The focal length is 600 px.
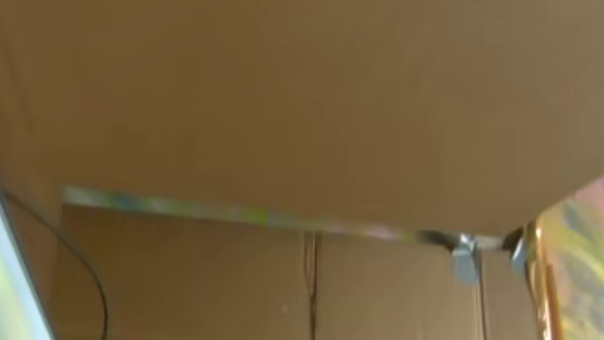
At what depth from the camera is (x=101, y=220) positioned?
0.998m

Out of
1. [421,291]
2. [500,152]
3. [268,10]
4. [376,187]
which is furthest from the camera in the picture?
[421,291]

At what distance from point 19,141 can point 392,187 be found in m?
0.508

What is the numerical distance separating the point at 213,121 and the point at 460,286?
0.605 metres

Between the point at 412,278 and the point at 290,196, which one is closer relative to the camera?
the point at 290,196

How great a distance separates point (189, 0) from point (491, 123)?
38.0 centimetres

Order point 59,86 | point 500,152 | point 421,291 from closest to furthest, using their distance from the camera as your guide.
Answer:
point 59,86 → point 500,152 → point 421,291

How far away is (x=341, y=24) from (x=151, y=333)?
0.619 meters

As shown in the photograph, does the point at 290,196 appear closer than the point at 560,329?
Yes

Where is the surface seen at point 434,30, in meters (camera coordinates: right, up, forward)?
(0.116, 0.125, 0.568)

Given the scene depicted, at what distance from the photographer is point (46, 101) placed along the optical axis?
2.099 ft

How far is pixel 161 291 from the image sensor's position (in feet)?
3.183

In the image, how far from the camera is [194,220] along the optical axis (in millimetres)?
1037

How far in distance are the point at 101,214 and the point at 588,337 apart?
32.13 inches

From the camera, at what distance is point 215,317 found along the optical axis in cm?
97.3

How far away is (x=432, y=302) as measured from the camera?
3.496ft

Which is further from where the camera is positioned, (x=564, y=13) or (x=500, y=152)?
(x=500, y=152)

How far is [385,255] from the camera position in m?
1.086

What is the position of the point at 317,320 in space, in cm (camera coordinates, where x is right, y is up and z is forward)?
(2.3, -25.6, 101.0)

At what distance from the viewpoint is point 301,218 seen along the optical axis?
989 millimetres

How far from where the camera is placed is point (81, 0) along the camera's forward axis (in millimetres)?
504

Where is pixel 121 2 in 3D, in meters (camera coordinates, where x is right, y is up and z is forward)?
(-0.158, 0.146, 0.510)

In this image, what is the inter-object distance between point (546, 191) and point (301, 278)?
40.2 cm
